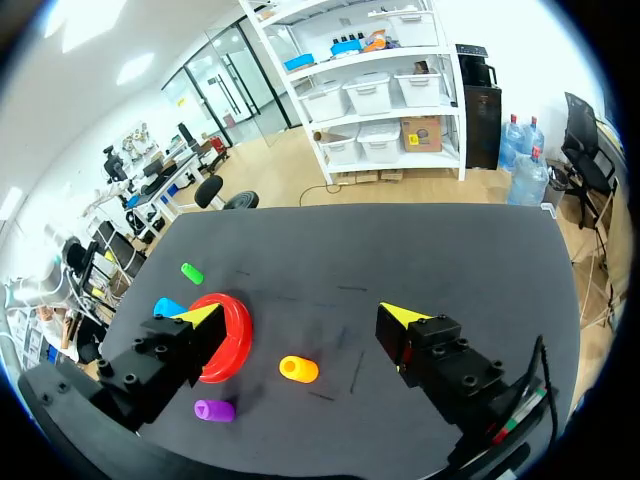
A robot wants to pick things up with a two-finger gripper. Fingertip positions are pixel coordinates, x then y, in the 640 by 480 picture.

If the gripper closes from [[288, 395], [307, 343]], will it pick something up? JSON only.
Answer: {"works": true}

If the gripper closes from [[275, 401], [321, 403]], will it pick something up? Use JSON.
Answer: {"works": false, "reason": "misses"}

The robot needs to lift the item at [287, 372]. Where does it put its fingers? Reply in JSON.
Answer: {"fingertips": [[296, 388], [307, 352]]}

